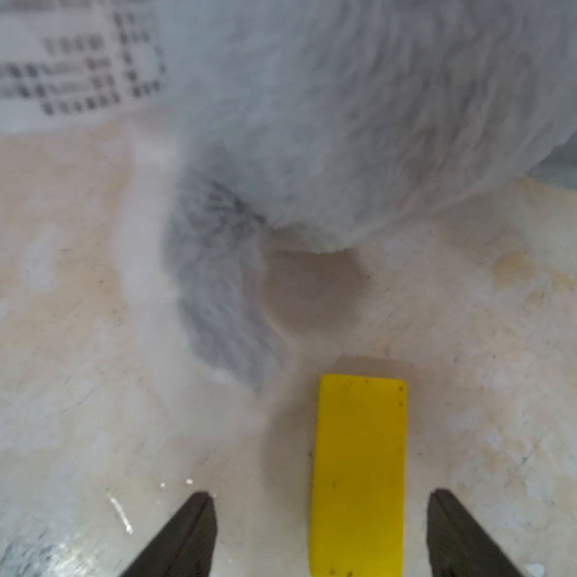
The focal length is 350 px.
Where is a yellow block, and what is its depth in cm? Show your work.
Position in the image: (357, 508)
Edge pixels: (313, 476), (404, 480)
Span in the image = √((404 - 313)² + (480 - 476)²) = 91 px
Real span ≈ 3.1 cm
Distance = focal length · real span / span in the image = 350 · 3.1 / 91 = 11.9 cm
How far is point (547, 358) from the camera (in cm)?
14.8
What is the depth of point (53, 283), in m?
0.13
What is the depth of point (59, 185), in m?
0.14
